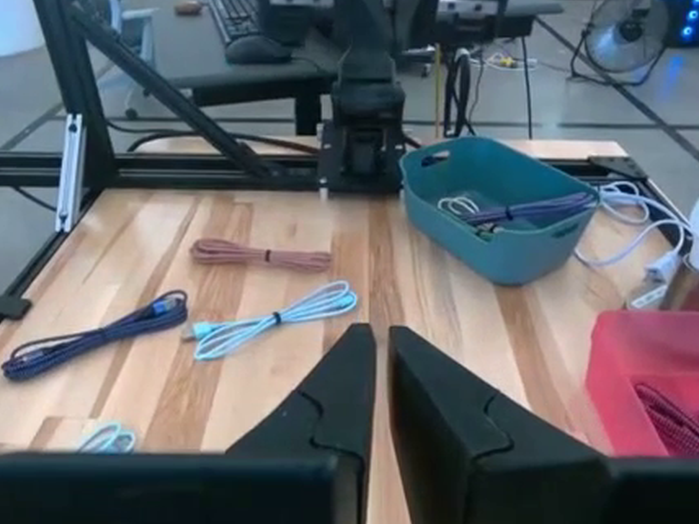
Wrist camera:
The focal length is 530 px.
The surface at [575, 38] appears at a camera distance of 4381 mm.
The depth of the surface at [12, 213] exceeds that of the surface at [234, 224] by 1536 mm.
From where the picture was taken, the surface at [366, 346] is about 93 mm away.
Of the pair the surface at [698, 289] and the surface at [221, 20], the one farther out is the surface at [221, 20].
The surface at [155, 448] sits 407 mm from the camera.
